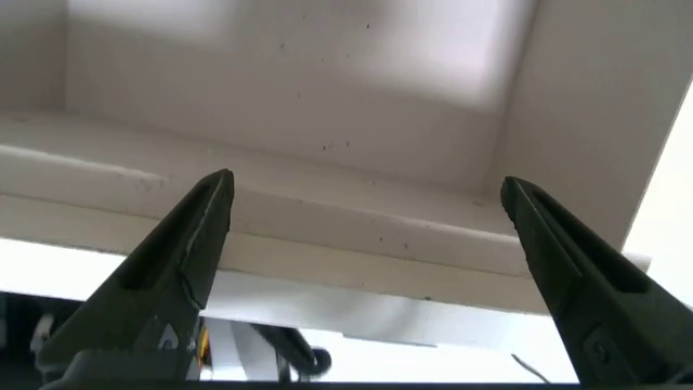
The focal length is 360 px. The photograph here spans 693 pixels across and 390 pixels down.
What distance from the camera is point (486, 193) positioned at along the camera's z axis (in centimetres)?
27.3

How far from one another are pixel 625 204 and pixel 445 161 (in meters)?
0.13

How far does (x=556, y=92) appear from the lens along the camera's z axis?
22.1cm

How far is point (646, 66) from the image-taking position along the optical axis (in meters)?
0.16

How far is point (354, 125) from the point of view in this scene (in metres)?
0.27

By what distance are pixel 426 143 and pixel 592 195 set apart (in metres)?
0.12

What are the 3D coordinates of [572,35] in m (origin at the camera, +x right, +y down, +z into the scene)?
(0.139, -0.097, 0.215)

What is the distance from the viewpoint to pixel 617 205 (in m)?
0.17

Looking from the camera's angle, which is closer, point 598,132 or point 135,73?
point 598,132

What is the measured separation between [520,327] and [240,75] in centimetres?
23.5

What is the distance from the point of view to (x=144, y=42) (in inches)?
9.74

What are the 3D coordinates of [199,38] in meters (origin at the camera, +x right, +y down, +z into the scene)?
(-0.103, -0.110, 0.250)

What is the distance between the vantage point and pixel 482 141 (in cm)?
28.1

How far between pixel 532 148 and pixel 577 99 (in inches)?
1.64

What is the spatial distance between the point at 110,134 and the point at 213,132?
6.8 centimetres

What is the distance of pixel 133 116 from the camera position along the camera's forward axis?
25.8cm

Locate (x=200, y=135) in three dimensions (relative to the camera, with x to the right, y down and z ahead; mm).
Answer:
(-109, -43, 266)

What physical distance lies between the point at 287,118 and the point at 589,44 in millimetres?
197

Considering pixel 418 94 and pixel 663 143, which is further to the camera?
pixel 418 94

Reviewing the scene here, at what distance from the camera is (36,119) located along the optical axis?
213 millimetres
